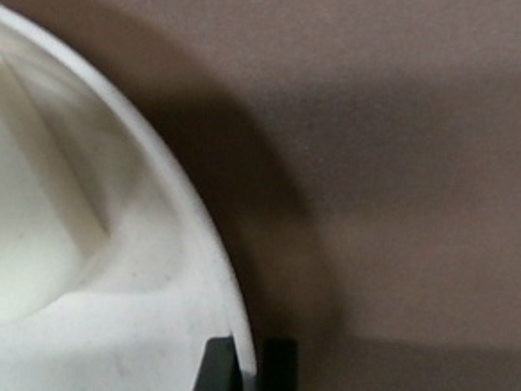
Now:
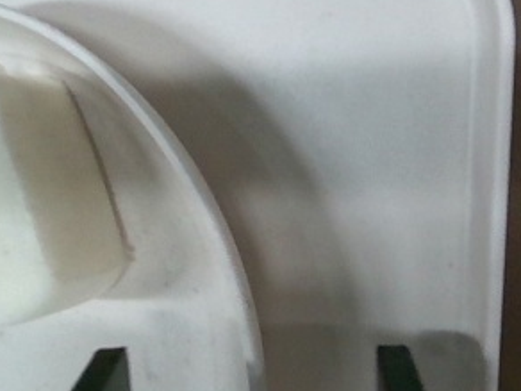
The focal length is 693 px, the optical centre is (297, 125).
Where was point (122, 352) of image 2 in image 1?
on the gripper
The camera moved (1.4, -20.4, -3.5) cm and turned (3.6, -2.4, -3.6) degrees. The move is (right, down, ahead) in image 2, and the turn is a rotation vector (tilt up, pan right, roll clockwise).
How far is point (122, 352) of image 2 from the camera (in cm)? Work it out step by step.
Match in image 1: it moves with the camera, so can't triangulate
Estimated depth ~ 15.4 cm
